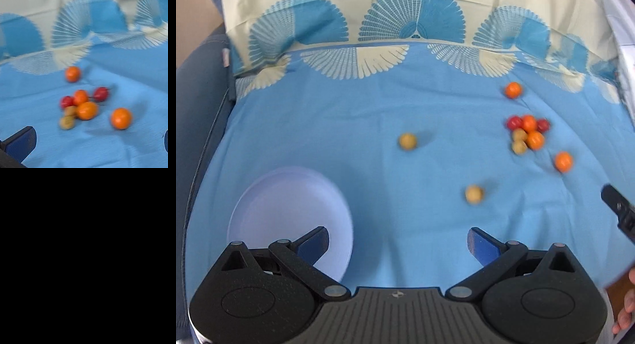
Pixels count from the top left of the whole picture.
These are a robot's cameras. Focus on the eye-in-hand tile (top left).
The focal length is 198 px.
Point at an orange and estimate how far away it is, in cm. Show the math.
Location: (120, 118)
Edges: (110, 117), (132, 120)
Span in pixels = √((132 − 110)² + (120 − 117)²) = 22 px
Physical span ≈ 3.8 cm
Depth = focal length × physical span ÷ span in pixels = 198 × 3.8 ÷ 22 = 34.2 cm
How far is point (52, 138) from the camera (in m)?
0.345
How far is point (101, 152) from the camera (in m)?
0.303
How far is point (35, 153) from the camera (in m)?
0.318
